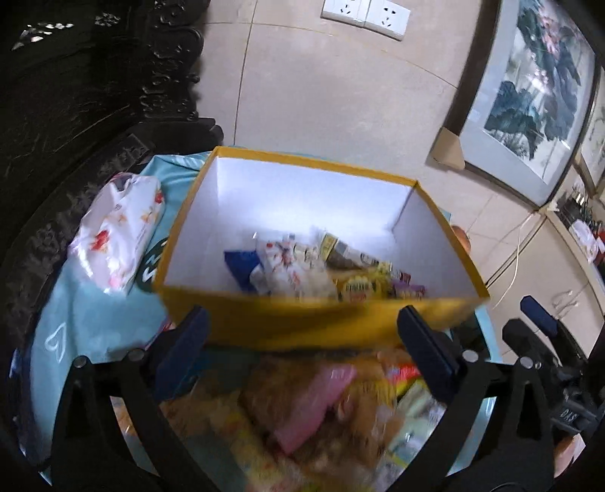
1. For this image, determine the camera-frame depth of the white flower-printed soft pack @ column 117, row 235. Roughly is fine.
22 centimetres.
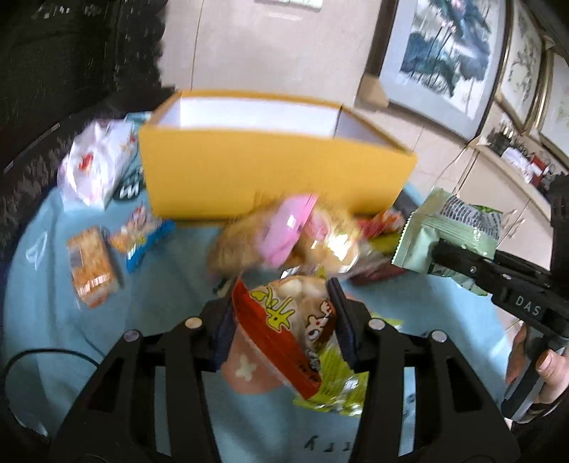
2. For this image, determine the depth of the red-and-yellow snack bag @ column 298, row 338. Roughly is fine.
9 centimetres.
